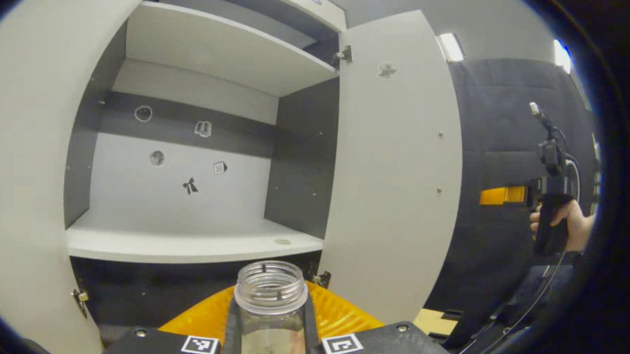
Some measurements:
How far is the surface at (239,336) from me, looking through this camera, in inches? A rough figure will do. 3 inches.
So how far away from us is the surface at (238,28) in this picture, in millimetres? 313 millimetres.
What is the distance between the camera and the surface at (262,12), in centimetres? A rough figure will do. 41 centimetres.
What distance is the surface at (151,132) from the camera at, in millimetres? 417 millimetres.
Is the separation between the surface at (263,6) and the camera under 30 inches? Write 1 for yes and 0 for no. 1
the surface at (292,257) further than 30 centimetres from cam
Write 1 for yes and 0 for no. 1
